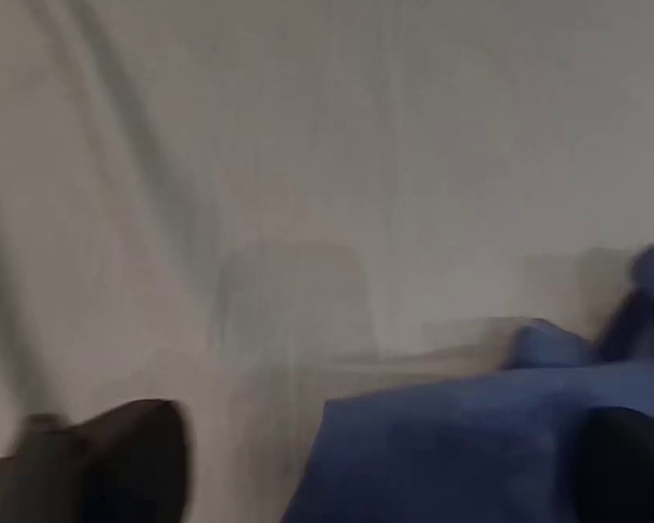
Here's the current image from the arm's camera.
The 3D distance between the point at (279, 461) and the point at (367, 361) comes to 3.9 cm.
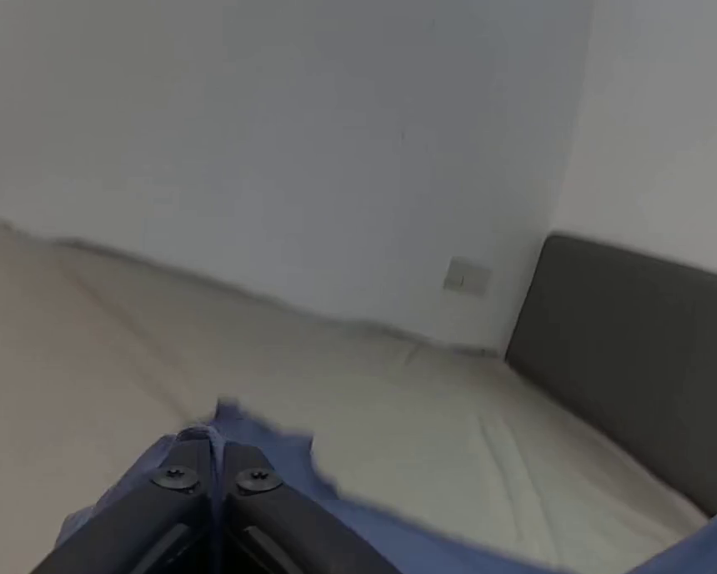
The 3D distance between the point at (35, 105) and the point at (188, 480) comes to 155.5 cm.
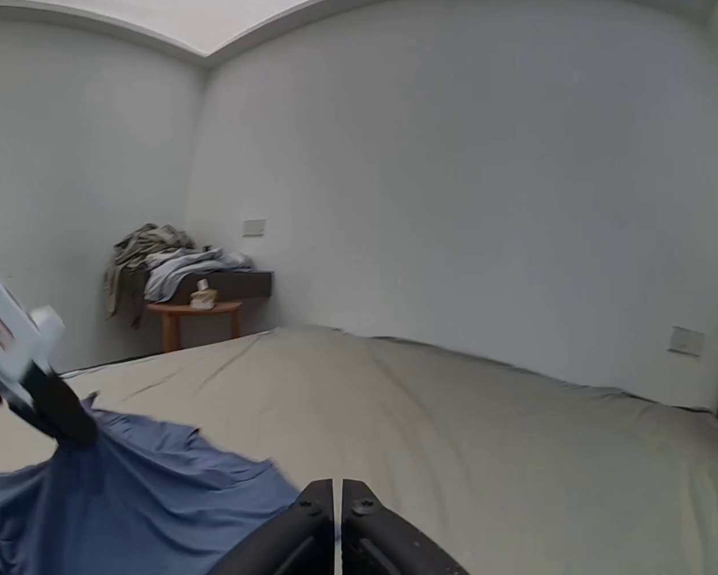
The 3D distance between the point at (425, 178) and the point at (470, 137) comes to 27.0 cm.
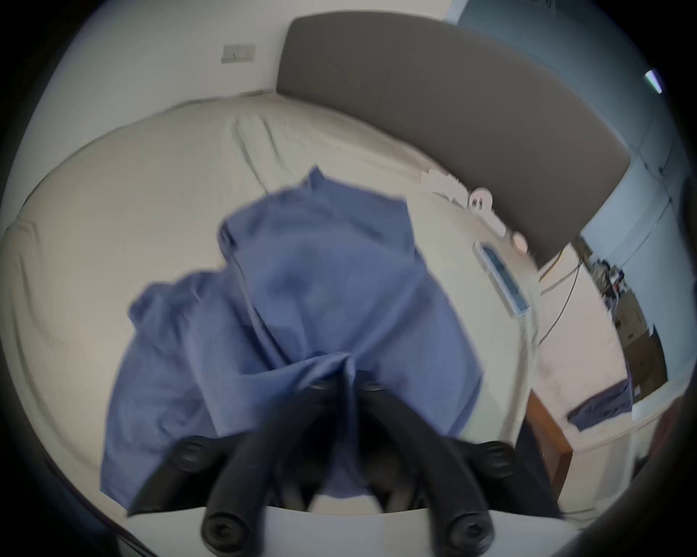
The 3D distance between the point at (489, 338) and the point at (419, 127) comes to 62.3 cm.
